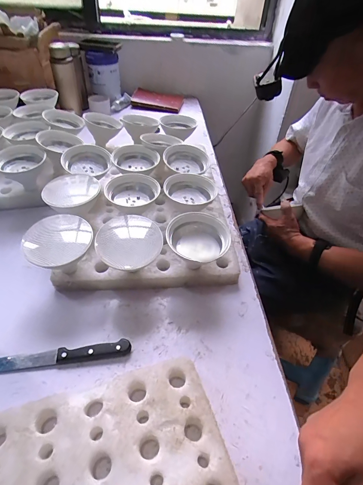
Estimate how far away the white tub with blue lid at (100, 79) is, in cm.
118.1
